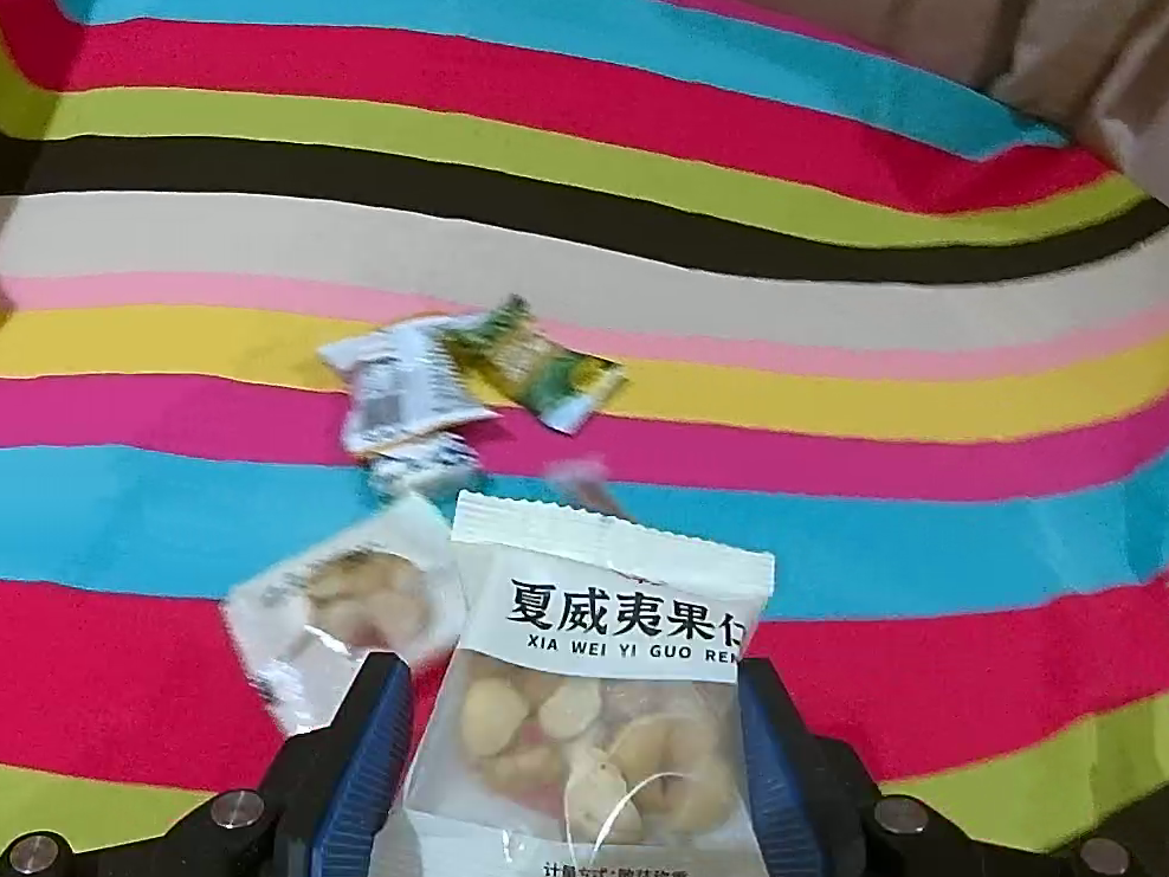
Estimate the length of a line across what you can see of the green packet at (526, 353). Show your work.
Actual size ≈ 6.6 cm
Endpoints: (478, 319), (599, 406)
Size in the image = sqrt((599 - 478)^2 + (406 - 319)^2) = 149 px
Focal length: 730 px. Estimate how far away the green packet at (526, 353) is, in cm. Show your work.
Depth = focal length * actual size / size in the image = 730 * 6.6 / 149 = 32.3 cm
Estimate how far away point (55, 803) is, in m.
0.158
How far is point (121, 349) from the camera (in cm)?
28.4
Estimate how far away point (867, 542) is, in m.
0.296
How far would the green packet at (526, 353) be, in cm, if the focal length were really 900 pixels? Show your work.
Depth = focal length * actual size / size in the image = 900 * 6.6 / 149 = 39.9 cm
